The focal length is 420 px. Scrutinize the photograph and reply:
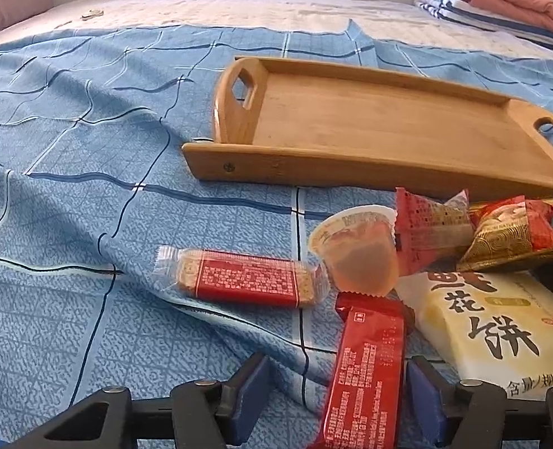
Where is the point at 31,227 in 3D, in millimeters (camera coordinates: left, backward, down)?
(155, -231, -2)

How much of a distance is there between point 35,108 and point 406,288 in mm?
425

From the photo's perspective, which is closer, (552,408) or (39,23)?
(552,408)

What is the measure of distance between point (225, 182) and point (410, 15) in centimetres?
122.3

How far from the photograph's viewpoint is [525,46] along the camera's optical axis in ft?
3.423

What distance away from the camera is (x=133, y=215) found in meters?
0.244

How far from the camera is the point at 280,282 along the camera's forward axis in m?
0.193

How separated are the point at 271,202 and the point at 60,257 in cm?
13.4

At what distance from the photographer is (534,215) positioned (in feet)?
0.673

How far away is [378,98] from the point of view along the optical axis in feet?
1.409

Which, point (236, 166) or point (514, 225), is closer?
point (514, 225)

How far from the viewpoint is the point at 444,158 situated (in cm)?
32.7

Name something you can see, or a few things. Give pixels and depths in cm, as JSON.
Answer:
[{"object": "red wafer packet", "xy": [249, 277], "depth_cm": 19.5}, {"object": "long red snack bar", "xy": [363, 386], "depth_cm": 14.0}, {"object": "empty wooden tray", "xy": [399, 134], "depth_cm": 35.4}, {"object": "jelly cup", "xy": [361, 252], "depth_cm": 19.2}, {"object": "white flower-cake packet", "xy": [506, 330], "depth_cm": 14.1}]

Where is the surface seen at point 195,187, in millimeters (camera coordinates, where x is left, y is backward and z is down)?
(55, -278, -25)

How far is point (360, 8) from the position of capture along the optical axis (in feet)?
3.929

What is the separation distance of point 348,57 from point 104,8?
3.220 feet

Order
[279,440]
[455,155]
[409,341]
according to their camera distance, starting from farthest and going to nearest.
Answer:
[455,155] > [409,341] > [279,440]

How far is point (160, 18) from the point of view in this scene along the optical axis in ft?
2.920
